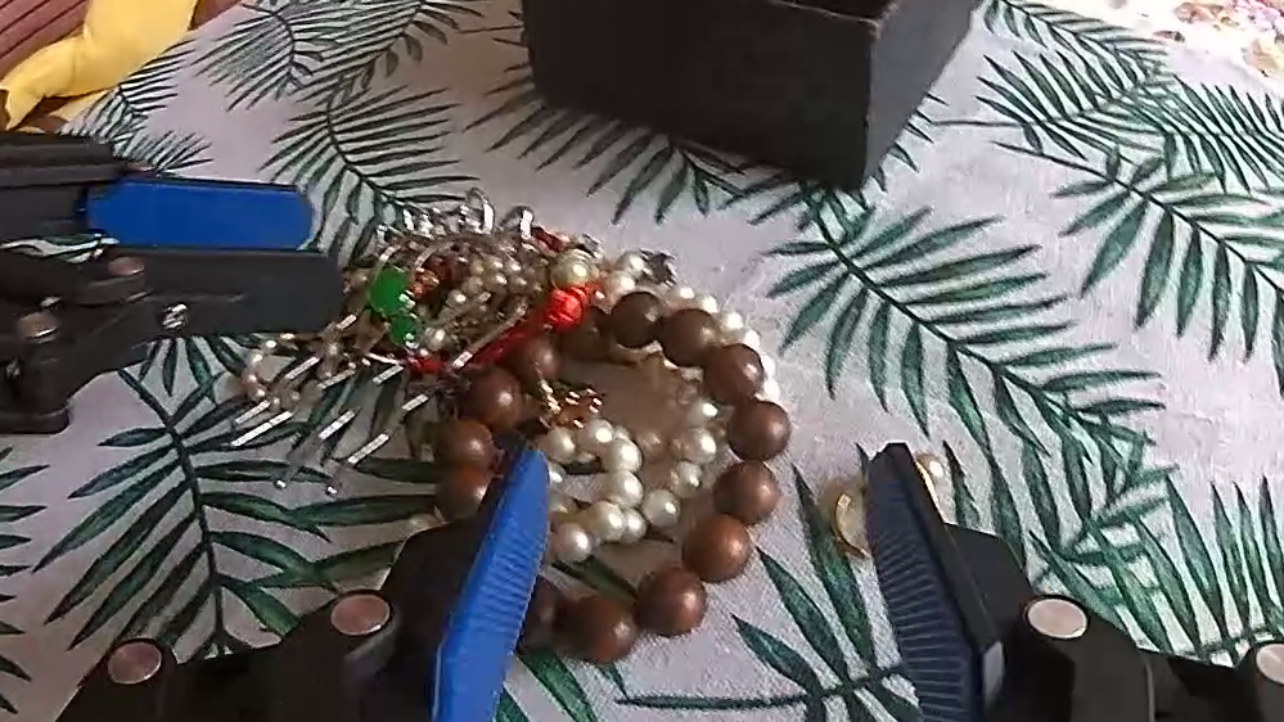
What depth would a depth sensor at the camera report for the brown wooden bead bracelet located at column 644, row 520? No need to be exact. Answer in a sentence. The distance from the camera to the brown wooden bead bracelet located at column 644, row 520 is 151 millimetres.
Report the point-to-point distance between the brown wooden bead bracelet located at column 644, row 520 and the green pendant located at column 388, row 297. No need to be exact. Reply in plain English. Straight-line distance, the brown wooden bead bracelet located at column 644, row 520 to the green pendant located at column 388, row 297: 89 millimetres.
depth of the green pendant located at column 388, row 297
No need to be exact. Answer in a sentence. The z-distance from the camera to the green pendant located at column 388, row 297 is 189 millimetres.
